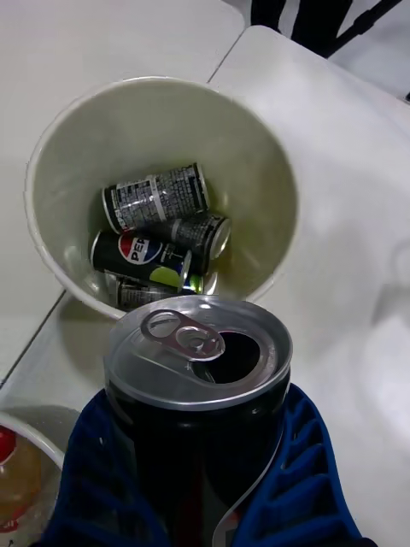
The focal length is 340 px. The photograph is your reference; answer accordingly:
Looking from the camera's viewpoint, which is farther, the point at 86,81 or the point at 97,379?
the point at 86,81

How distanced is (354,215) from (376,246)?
2.34 inches

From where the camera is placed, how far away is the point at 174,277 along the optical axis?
14.29 inches

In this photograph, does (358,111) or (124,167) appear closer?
(124,167)

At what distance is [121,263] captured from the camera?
0.37m

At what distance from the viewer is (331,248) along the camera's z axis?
51.8 centimetres

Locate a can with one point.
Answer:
(197, 376)

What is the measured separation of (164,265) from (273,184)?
0.470 feet

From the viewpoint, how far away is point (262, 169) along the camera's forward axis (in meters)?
0.31

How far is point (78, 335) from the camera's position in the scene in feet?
1.42

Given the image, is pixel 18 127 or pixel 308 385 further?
pixel 18 127

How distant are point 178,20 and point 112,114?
43.3 centimetres

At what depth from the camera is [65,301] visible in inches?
17.32

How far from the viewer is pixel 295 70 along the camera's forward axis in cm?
60.2

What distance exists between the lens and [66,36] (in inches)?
21.60

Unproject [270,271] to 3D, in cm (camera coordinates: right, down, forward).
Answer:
(5.2, -0.3, 26.6)

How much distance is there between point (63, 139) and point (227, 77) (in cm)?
41.3

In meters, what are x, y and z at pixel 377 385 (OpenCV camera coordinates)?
(0.247, 0.156, 0.473)
